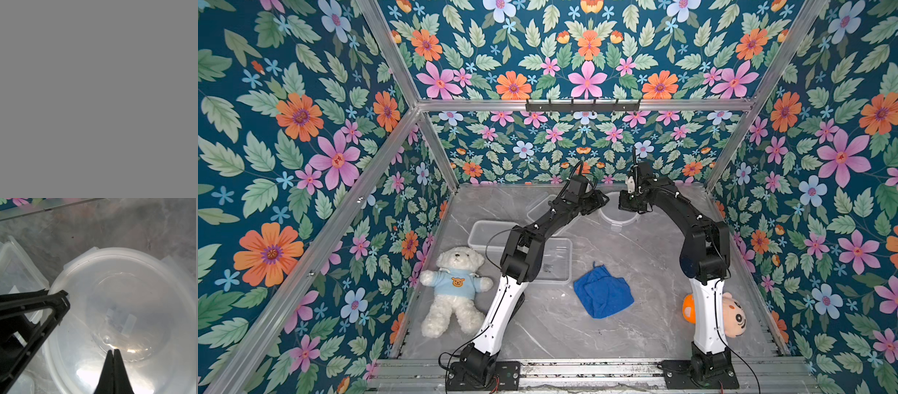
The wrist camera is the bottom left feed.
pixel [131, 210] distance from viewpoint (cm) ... 17.3
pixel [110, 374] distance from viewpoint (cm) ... 6.9
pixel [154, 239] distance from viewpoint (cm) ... 16.0
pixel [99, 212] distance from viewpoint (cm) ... 19.4
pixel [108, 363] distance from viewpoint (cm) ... 7.8
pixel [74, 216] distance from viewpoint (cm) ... 21.4
